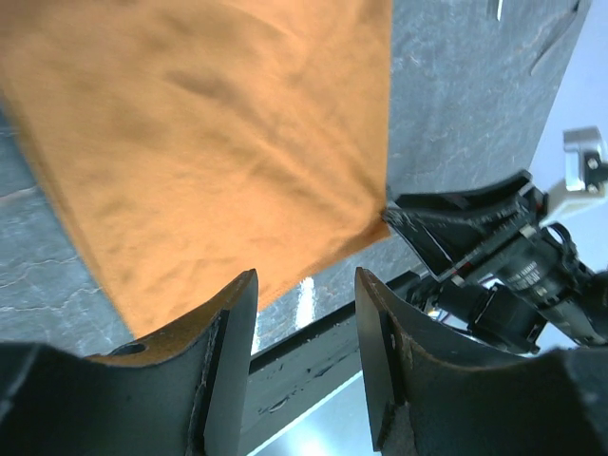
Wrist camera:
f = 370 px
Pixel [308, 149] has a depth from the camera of 0.272 m.
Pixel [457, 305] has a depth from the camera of 0.541 m.
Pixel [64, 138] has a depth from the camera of 0.170 m.
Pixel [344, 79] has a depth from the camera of 0.270 m.
